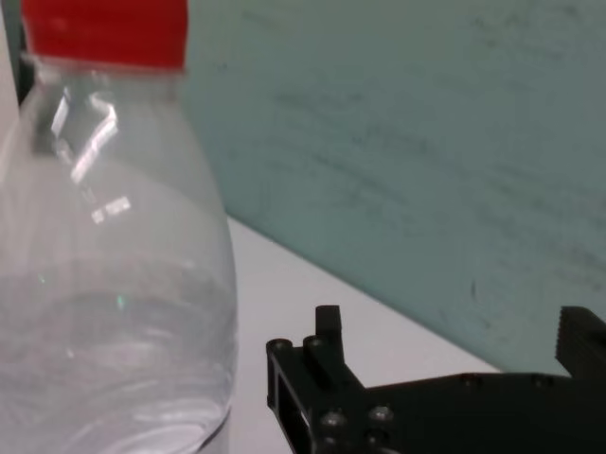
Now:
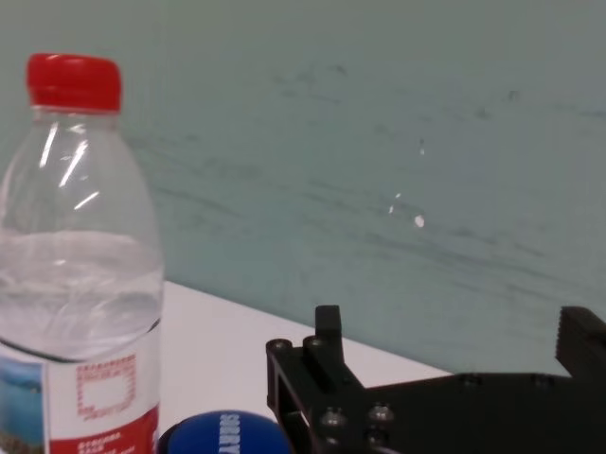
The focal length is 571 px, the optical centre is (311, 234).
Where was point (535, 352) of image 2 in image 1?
out of view
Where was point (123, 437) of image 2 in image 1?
out of view
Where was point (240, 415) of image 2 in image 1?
out of view
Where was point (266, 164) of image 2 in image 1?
[415, 138]
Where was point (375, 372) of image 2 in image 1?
hidden
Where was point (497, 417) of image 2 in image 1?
on the gripper
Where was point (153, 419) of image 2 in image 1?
out of view
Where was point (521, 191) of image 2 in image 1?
out of view
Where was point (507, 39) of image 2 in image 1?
out of view
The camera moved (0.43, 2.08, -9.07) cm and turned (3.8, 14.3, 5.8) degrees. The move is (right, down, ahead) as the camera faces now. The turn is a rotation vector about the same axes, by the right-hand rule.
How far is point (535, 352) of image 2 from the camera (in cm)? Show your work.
Same point in image 1: out of view, so can't triangulate
Depth by eye ≈ 45.1 cm
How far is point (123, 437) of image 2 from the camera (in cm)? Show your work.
Same point in image 1: out of view, so can't triangulate
Depth by eye ≈ 22.3 cm
